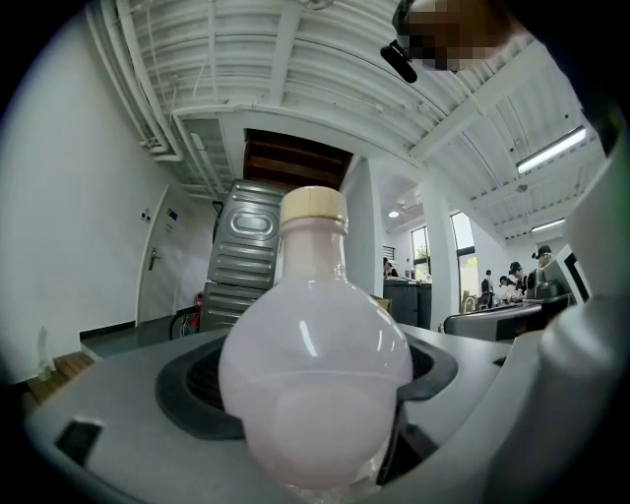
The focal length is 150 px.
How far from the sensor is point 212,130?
1.269m

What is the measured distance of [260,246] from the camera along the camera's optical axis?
40.05 inches

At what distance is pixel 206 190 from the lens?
2.128 metres

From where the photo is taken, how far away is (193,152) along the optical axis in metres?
1.280

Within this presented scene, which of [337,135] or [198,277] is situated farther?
[198,277]

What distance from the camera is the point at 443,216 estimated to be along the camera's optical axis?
53.65 inches

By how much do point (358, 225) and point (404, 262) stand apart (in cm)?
433.6

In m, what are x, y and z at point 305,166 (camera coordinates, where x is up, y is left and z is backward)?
(1.105, 0.119, -1.720)

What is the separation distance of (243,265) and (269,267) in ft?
0.581

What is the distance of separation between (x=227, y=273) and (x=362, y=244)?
1191mm

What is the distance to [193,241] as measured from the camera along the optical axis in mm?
2514

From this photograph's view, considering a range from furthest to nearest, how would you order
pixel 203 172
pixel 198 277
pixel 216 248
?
pixel 198 277
pixel 203 172
pixel 216 248

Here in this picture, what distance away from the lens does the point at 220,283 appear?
89.5 cm

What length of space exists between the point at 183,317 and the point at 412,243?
21.684 feet

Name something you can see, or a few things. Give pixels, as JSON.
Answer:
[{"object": "bottle", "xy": [315, 354]}]

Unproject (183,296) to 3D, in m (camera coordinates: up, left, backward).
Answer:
(-0.816, 2.512, -2.245)

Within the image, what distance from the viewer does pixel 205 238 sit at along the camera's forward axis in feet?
8.559
